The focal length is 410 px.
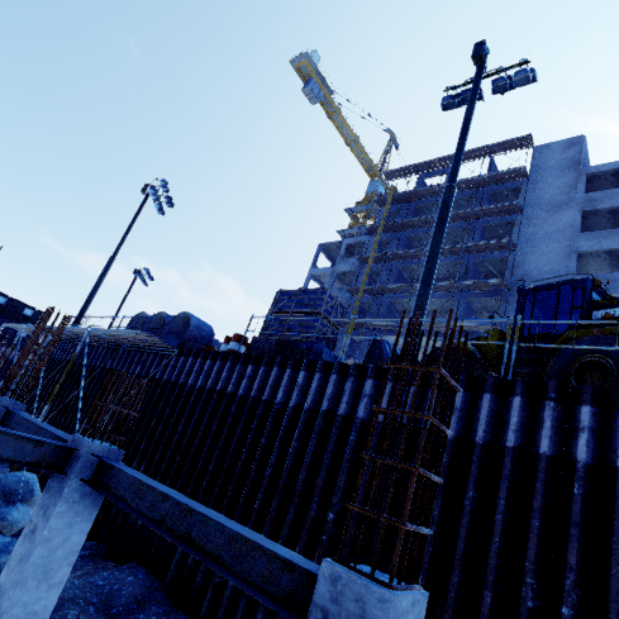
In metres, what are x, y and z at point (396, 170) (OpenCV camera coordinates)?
(10.25, -16.11, 48.07)

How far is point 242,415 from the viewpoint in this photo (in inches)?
428

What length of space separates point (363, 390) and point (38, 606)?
642cm

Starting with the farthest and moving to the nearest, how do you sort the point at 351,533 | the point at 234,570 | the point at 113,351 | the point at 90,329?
the point at 113,351, the point at 90,329, the point at 351,533, the point at 234,570

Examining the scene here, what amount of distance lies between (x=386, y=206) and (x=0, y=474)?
3927cm

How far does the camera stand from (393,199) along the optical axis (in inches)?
1838

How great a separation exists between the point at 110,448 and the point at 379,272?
129 feet

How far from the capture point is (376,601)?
102 inches

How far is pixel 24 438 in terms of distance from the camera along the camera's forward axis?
18.1ft

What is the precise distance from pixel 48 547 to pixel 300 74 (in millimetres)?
63785

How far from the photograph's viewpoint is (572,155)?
36696 mm

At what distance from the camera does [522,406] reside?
679 cm

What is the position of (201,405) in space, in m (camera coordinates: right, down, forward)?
(-3.17, 2.88, 11.92)

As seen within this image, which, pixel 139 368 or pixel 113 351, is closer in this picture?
pixel 139 368

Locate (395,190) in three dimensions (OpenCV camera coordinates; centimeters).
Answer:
(955, -1300, 4534)

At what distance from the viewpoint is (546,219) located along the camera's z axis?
35.0 m

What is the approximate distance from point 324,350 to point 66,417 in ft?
39.8

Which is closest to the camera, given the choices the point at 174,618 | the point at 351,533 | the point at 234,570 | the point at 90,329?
the point at 234,570

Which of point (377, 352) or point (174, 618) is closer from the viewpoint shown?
point (174, 618)

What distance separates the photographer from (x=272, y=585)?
3.38 m

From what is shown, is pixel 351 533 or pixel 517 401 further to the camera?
pixel 351 533

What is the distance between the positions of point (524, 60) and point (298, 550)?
605 inches

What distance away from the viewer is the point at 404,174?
48.2 m
